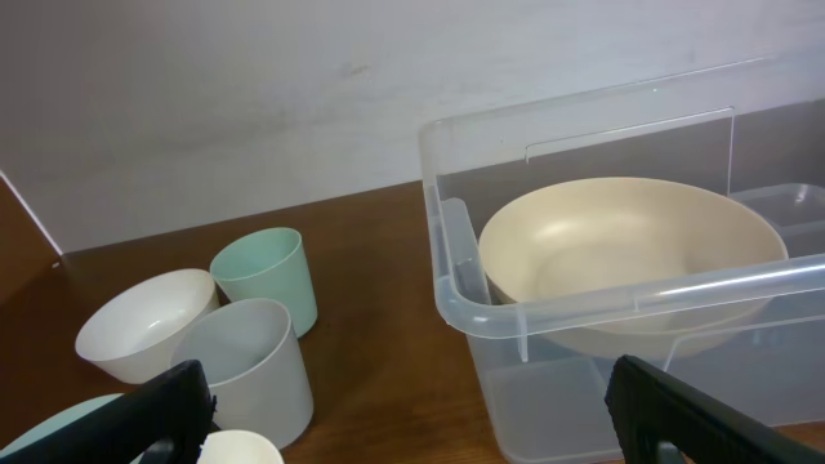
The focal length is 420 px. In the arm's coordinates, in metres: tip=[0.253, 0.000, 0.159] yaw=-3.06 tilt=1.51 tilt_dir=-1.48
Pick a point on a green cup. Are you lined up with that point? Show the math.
Green cup: pixel (276, 281)
Where the gripper would land, going straight down: below the picture
Error right in the picture ≈ -0.128 m
Error up in the picture ≈ 0.198 m
Picture right, in the arm's axes = (cos(yaw), sin(yaw)) = (cos(-3.06), sin(-3.06)) = (-0.997, -0.082)
Picture up, in the arm's axes = (-sin(yaw), cos(yaw)) = (0.082, -0.997)
Move = error right * picture right + error up * picture up = -0.128 * (-0.997, -0.082) + 0.198 * (0.082, -0.997) = (0.144, -0.187) m
Goal = tip + move = (0.253, 0.000) + (0.144, -0.187) = (0.397, -0.187) m
Length of the move = sqrt(0.144^2 + (-0.187)^2) = 0.236 m
Lined up (within 0.02 m)? 0.236 >= 0.02, so no
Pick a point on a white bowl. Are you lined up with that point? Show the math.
White bowl: pixel (130, 335)
Where the gripper would land, going straight down: below the picture
Error right in the picture ≈ -0.305 m
Error up in the picture ≈ 0.229 m
Picture right, in the arm's axes = (cos(yaw), sin(yaw)) = (cos(-3.06), sin(-3.06)) = (-0.997, -0.082)
Picture up, in the arm's axes = (-sin(yaw), cos(yaw)) = (0.082, -0.997)
Move = error right * picture right + error up * picture up = -0.305 * (-0.997, -0.082) + 0.229 * (0.082, -0.997) = (0.323, -0.203) m
Goal = tip + move = (0.253, 0.000) + (0.323, -0.203) = (0.576, -0.203) m
Length of the move = sqrt(0.323^2 + (-0.203)^2) = 0.381 m
Lined up (within 0.02 m)? 0.381 >= 0.02, so no
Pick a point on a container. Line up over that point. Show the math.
Container: pixel (714, 129)
Where the gripper would land, going straight down: below the picture
Error right in the picture ≈ 0.270 m
Error up in the picture ≈ 0.321 m
Picture right, in the arm's axes = (cos(yaw), sin(yaw)) = (cos(-3.06), sin(-3.06)) = (-0.997, -0.082)
Picture up, in the arm's axes = (-sin(yaw), cos(yaw)) = (0.082, -0.997)
Move = error right * picture right + error up * picture up = 0.270 * (-0.997, -0.082) + 0.321 * (0.082, -0.997) = (-0.243, -0.342) m
Goal = tip + move = (0.253, 0.000) + (-0.243, -0.342) = (0.010, -0.342) m
Length of the move = sqrt((-0.243)^2 + (-0.342)^2) = 0.420 m
Lined up to begin with (within 0.02 m)? 0.420 >= 0.02, so no
